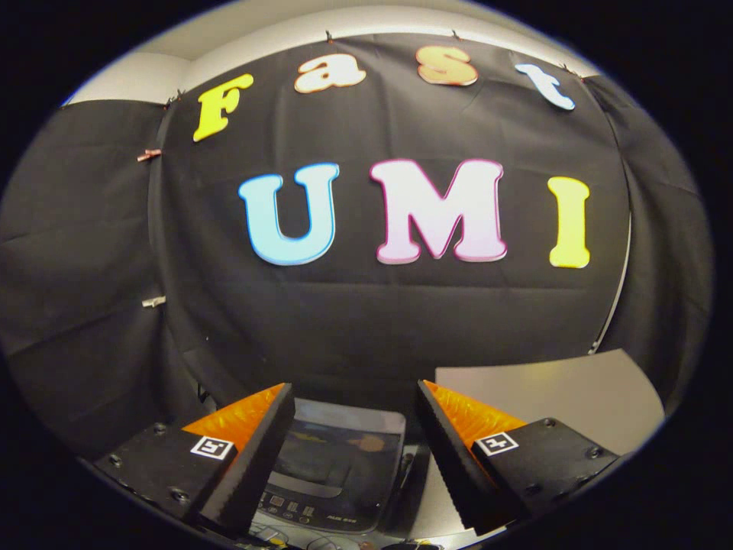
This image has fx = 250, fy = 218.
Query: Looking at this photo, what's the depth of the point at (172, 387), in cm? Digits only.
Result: 80.6
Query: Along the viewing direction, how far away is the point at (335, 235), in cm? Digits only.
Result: 67.7
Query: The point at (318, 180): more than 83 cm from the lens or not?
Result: No
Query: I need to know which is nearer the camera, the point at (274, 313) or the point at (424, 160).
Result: point at (424, 160)
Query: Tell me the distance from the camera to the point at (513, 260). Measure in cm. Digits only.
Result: 59.7
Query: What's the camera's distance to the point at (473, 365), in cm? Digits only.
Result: 69.0
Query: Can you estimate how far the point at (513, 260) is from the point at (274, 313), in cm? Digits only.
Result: 74.7
